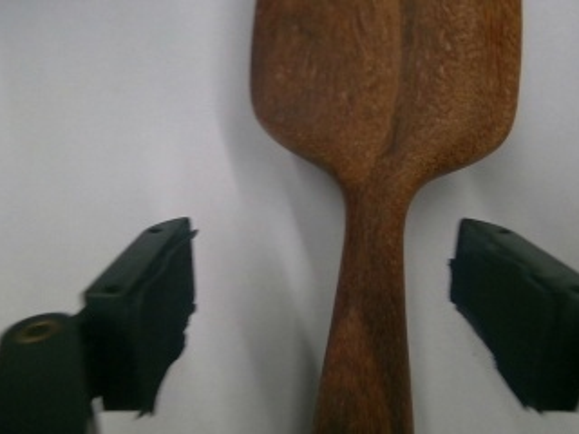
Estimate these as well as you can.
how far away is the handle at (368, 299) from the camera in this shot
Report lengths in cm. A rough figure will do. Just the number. 10
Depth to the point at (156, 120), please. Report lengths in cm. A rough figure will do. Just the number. 15
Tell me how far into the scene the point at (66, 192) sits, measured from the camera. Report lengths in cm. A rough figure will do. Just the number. 14
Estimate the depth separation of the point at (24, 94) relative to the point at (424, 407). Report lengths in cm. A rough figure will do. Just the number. 3
